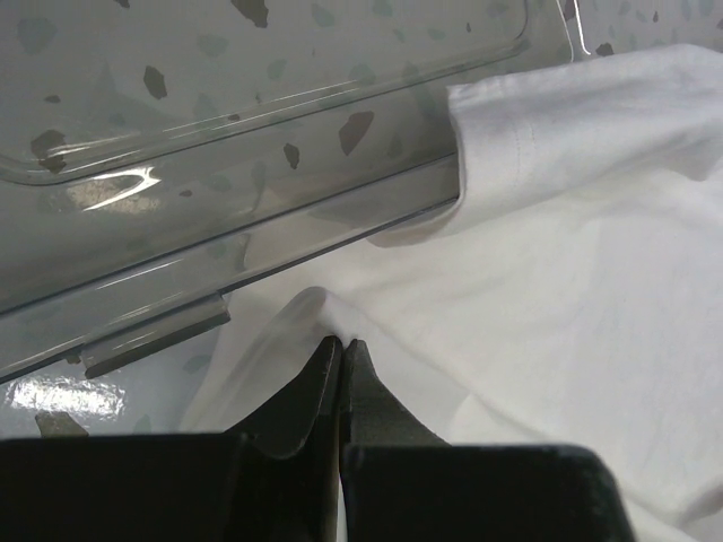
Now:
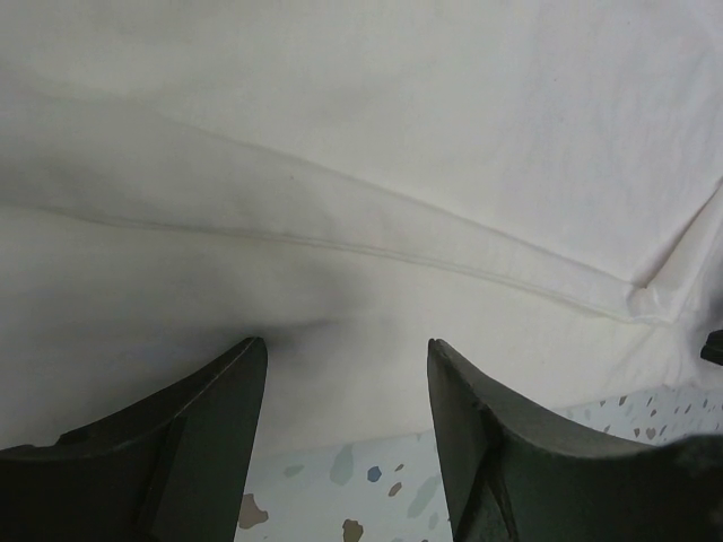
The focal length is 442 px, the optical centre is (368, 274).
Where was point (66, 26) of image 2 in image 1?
[333, 266]
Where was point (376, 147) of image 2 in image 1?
[477, 328]
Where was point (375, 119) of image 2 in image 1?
[478, 312]
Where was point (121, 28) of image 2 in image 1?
[355, 266]
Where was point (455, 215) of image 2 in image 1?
[530, 377]
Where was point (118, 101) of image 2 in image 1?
[346, 299]
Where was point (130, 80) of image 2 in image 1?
[354, 290]
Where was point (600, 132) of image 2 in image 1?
[652, 325]
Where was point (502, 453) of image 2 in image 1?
on the gripper
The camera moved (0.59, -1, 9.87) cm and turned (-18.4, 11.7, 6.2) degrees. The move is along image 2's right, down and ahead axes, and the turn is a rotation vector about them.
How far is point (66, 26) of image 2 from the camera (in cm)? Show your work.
In image 1: (333, 266)
Lens distortion: small
With the camera's turn undone = (333, 266) rotated by (18.4, -11.7, -6.2) degrees = (225, 124)
Disparity in x = 225 - 66 = 159 px
Pixels from centre = 225 - 368 = -143 px
Depth = (focal length × move right - pixels from centre × move ahead) / disparity = (442 × 0.59 - (-143) × 9.87) / 159 = (260.78 - (-1411.41)) / 159 = 1672.19 / 159 = 10.5 cm
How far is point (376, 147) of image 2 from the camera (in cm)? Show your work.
In image 1: (477, 328)
Lens distortion: small
With the camera's turn undone = (477, 328) rotated by (18.4, -11.7, -6.2) degrees = (382, 178)
Disparity in y = 178 - 147 = 31 px
Pixels from centre = 178 - 274 = -96 px
Depth = (focal length × move down - pixels from centre × move ahead) / disparity = (442 × (-1) - (-96) × 9.87) / 31 = (-442 - (-947.52)) / 31 = 505.52 / 31 = 16.3 cm
